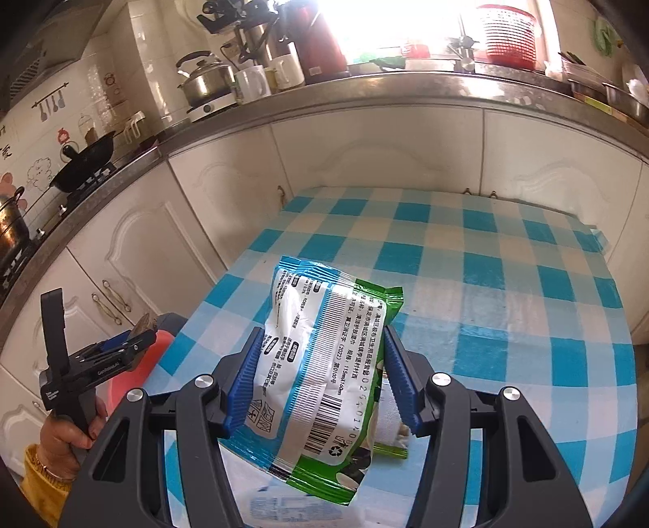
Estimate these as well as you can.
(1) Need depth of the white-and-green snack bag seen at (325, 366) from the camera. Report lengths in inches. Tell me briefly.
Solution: About 4.1 in from the camera.
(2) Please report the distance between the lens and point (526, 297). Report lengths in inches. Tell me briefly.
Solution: Point (526, 297) sits about 8.4 in away.
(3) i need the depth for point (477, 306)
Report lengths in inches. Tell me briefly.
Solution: About 8.9 in from the camera.
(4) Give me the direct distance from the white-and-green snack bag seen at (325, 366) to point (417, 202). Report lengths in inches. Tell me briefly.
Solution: About 14.1 in.
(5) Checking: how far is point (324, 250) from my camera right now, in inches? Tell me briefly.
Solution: 13.5 in.
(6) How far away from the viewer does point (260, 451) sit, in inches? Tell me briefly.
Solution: 3.4 in or so.
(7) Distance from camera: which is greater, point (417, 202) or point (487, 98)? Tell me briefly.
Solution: That would be point (417, 202).
